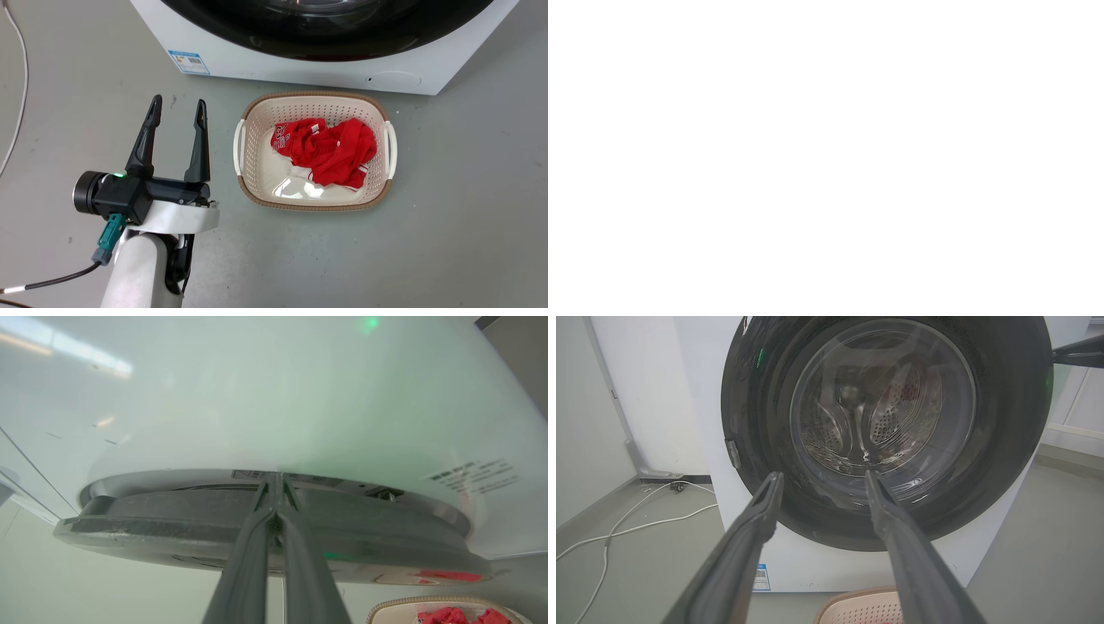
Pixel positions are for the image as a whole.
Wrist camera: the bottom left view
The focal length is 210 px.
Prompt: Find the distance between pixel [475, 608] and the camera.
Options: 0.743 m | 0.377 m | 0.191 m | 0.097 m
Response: 0.377 m

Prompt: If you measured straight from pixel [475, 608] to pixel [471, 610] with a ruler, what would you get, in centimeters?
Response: 1.5 cm

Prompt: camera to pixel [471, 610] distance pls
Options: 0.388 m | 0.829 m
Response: 0.388 m

